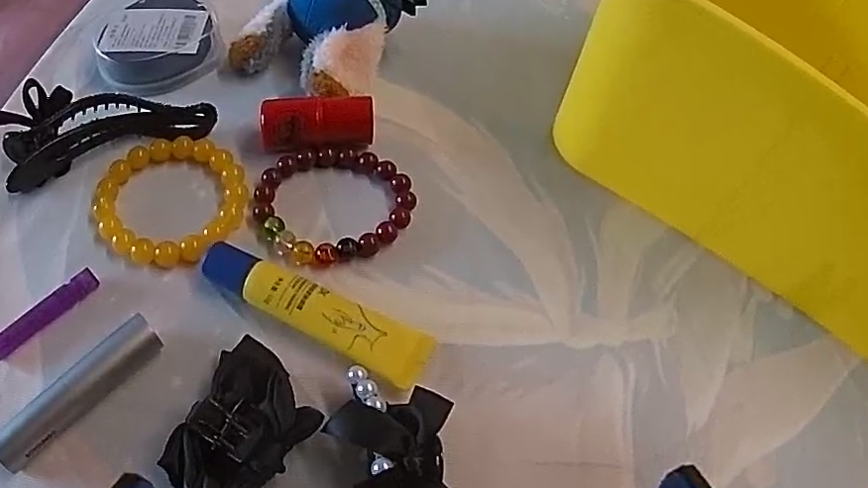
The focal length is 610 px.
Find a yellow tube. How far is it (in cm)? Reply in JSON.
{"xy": [370, 339], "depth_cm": 23.4}
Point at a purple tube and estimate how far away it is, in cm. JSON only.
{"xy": [84, 285], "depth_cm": 23.6}
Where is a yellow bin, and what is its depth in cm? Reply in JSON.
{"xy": [755, 89], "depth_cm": 21.0}
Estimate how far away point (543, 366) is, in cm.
25.0
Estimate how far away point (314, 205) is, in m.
0.275
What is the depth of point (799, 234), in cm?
24.9
